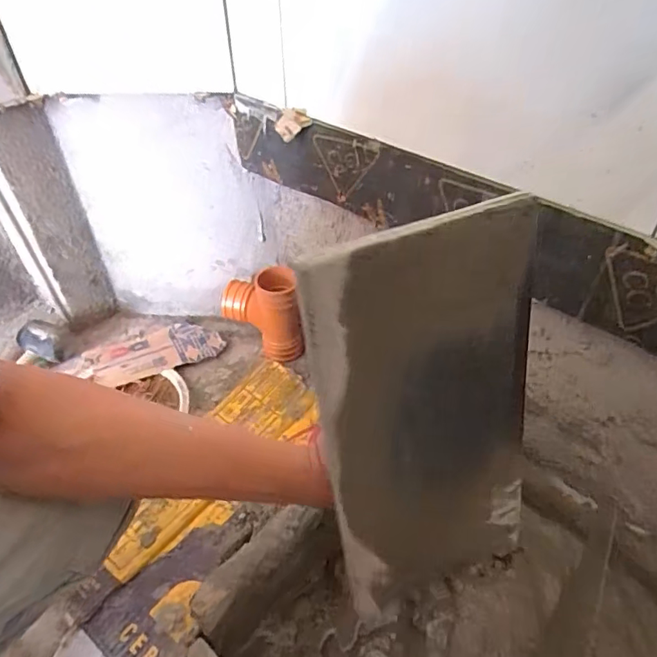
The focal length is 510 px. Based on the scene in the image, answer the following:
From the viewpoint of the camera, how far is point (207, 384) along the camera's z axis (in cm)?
80.7

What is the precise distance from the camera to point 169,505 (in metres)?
0.649

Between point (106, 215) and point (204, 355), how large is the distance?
266mm

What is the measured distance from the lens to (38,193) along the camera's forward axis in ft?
2.338

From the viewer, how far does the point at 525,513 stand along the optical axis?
1.837ft

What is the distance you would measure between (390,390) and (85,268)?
69.2cm

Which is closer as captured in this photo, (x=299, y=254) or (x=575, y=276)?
(x=575, y=276)

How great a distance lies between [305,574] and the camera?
0.531 meters

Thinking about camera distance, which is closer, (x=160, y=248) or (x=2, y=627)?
(x=2, y=627)

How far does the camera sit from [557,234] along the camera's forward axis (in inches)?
16.95

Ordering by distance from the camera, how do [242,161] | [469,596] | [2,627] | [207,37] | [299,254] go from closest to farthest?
1. [2,627]
2. [469,596]
3. [207,37]
4. [242,161]
5. [299,254]

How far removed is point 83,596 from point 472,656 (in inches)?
16.34

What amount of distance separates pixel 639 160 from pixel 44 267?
777mm

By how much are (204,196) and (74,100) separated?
0.666ft

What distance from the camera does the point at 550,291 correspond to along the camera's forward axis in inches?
18.33

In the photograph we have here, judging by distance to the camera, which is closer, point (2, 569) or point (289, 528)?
point (2, 569)

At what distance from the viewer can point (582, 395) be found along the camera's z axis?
0.551 m

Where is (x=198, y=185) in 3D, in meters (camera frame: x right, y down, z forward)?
(-0.194, -0.212, 0.756)

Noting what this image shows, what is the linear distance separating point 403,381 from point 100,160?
0.640 m

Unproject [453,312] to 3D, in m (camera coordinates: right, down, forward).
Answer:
(0.066, -0.008, 0.270)

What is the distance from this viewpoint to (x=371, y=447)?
1.045 ft

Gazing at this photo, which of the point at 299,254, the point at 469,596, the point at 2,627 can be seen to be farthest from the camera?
the point at 299,254

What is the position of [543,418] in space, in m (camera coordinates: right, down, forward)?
(0.251, 0.106, 0.595)
